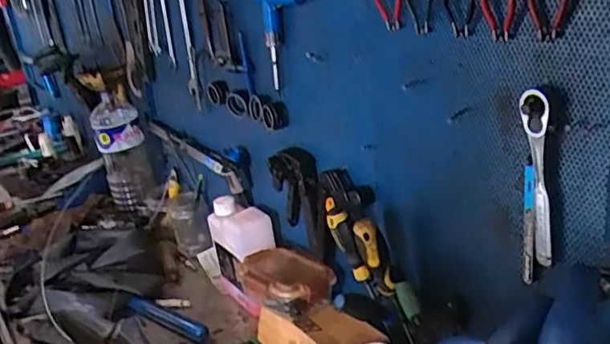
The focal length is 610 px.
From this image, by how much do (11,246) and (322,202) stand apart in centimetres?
80.7

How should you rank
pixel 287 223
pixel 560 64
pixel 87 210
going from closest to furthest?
pixel 560 64, pixel 287 223, pixel 87 210

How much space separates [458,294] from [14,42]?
1.762m

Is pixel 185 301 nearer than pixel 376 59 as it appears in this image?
No

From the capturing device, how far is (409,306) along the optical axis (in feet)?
2.250

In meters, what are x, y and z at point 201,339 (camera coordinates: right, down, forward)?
(-0.166, 0.267, 0.967)

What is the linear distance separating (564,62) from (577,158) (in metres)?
0.085

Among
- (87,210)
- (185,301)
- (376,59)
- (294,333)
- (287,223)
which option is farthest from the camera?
(87,210)

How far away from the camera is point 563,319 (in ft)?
1.387

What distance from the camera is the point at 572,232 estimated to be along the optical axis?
0.555 meters

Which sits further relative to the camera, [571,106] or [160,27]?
[160,27]

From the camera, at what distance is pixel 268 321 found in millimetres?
916

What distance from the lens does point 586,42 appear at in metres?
0.485

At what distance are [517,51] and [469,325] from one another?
12.36 inches

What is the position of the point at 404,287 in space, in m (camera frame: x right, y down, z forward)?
(0.112, 0.131, 0.688)

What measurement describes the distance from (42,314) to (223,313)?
299 millimetres

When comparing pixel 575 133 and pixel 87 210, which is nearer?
pixel 575 133

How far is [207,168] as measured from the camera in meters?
1.087

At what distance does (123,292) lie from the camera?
3.497ft

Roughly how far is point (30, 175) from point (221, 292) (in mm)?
873

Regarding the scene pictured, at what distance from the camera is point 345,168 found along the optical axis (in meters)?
0.803

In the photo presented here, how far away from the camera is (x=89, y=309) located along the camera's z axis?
3.326ft

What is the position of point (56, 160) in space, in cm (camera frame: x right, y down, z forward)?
(-73.3, -3.4, 179.2)
